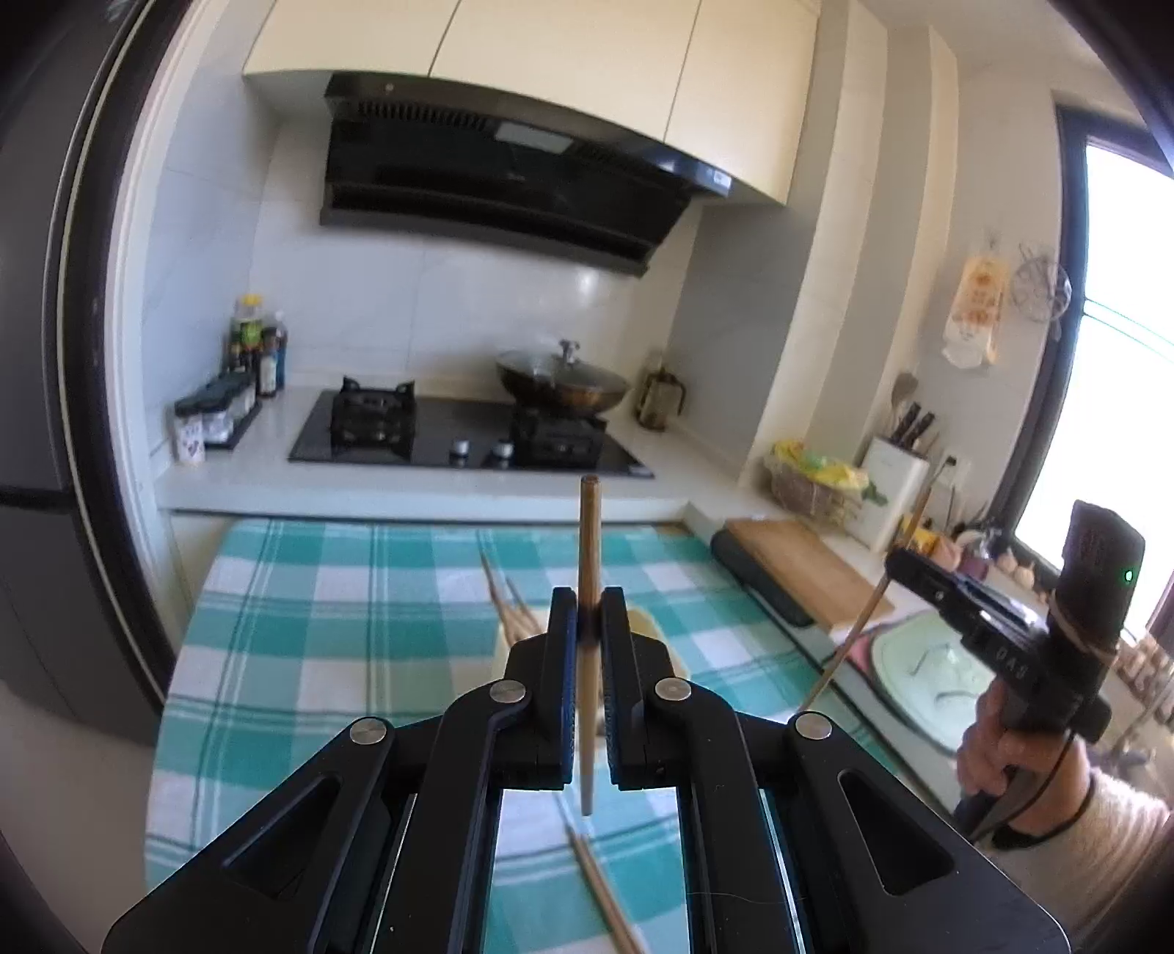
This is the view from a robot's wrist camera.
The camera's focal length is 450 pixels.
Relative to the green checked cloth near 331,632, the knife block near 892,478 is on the right in the image.
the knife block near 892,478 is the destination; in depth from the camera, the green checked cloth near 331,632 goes farther
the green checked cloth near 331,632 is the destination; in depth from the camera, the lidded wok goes closer
